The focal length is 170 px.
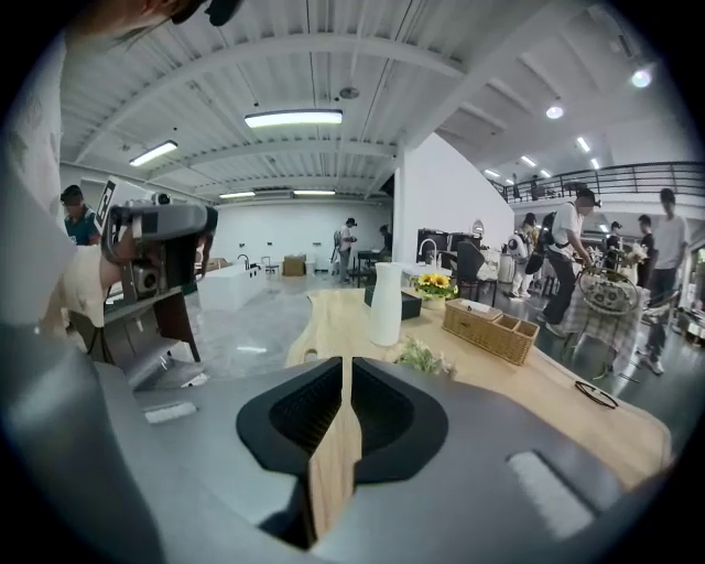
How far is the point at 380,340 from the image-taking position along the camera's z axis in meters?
0.455

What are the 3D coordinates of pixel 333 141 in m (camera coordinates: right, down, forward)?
(-0.298, -2.416, 2.486)

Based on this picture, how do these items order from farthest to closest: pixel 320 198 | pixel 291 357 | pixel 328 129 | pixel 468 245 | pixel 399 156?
pixel 320 198 > pixel 399 156 > pixel 328 129 > pixel 468 245 > pixel 291 357

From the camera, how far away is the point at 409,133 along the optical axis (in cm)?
201.8

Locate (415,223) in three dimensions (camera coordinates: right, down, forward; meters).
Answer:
(1.021, -0.837, 2.421)

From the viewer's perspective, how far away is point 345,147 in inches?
99.39

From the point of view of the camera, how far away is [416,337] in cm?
50.5

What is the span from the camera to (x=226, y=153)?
7.379ft

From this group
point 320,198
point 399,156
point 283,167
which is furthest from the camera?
point 320,198

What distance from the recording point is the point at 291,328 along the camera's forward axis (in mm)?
2070

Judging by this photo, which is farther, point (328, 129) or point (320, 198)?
point (320, 198)

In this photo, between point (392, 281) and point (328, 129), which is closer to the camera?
point (392, 281)

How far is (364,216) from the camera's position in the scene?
5154mm

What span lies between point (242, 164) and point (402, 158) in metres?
3.421

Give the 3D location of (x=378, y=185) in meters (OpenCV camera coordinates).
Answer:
(0.759, -2.443, 4.098)

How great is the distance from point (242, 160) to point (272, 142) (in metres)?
1.031

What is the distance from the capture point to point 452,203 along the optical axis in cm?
319.4

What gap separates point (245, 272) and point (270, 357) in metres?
1.903

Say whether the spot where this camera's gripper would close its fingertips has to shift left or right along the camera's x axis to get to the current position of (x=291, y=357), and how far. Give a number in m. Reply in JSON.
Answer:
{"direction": "left", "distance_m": 0.146}

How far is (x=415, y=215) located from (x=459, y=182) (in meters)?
2.129

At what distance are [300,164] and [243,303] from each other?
3265mm

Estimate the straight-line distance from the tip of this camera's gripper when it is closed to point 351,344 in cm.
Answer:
39.2

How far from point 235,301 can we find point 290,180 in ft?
11.415

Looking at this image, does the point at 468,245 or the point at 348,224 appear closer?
the point at 468,245

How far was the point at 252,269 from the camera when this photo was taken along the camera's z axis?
3048 mm

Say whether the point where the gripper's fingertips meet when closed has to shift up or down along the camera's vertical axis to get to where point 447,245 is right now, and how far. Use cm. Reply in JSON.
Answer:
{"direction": "up", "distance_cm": 63.1}

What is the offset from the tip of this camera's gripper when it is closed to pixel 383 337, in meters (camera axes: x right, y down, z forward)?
(0.103, 0.119, 0.345)
